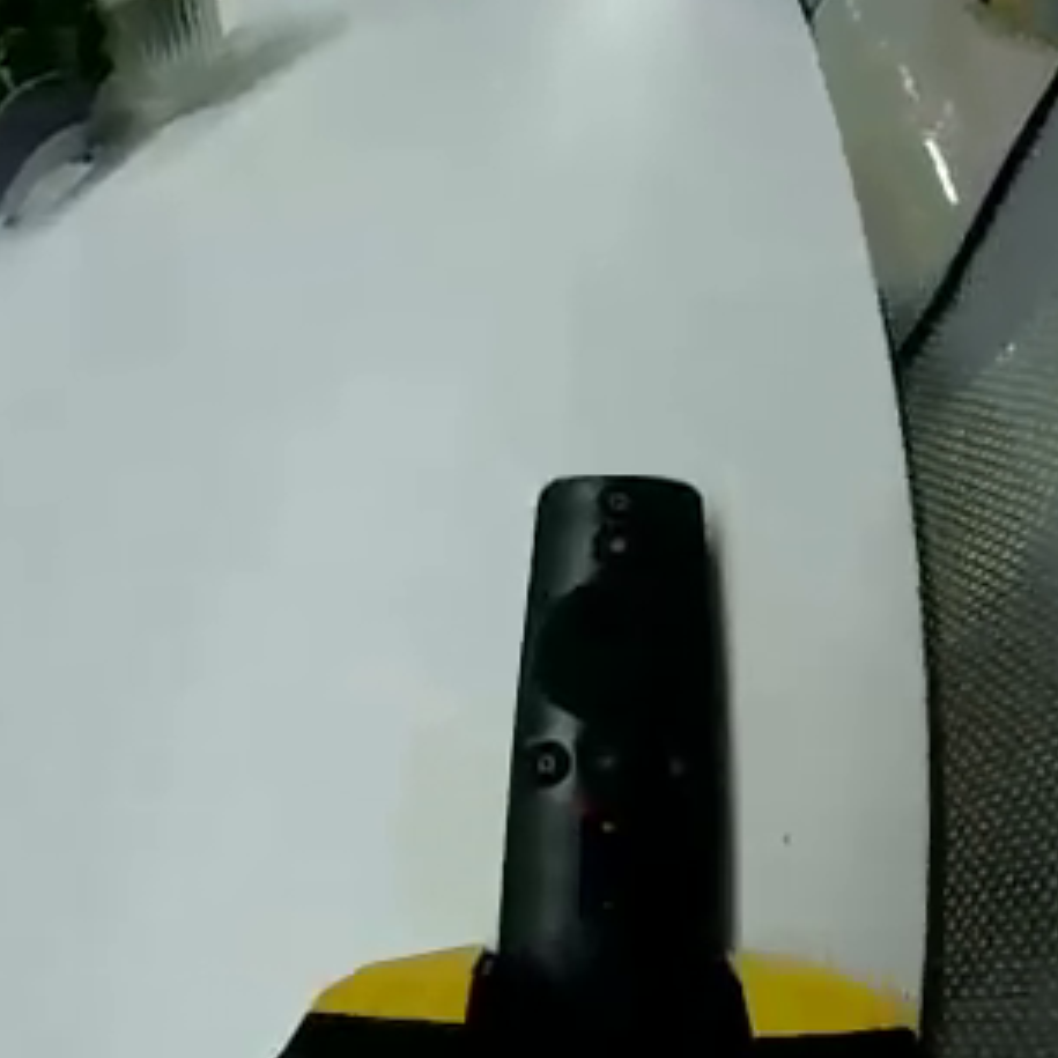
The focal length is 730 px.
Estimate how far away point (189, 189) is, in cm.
29.0
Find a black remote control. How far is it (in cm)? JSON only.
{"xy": [612, 1014], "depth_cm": 9.7}
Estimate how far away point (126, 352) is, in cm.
22.0
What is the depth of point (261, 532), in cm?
17.4
